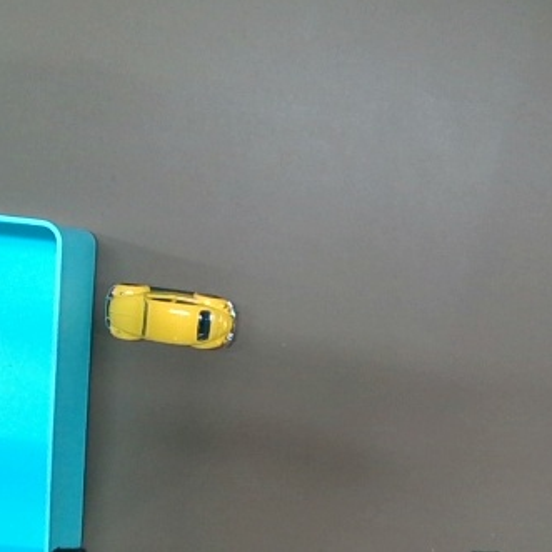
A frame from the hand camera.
For the car, the width is 0.043 m.
Measured along its longest side, the car is about 0.111 m.
Judging by eye, the bin is 0.534 m from the camera.
The distance from the camera to the car is 0.535 m.
